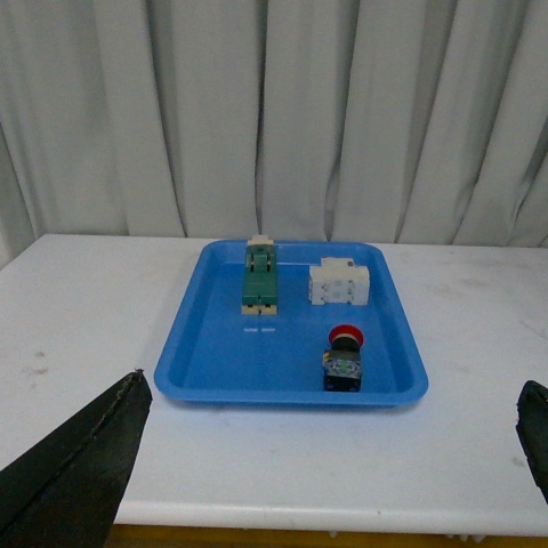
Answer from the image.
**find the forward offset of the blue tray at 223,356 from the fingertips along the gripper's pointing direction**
About 319 millimeters along the axis.

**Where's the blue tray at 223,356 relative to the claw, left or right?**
Left.

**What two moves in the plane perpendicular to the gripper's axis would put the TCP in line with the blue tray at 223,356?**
Shift 77 millimeters to the left and 257 millimeters down.

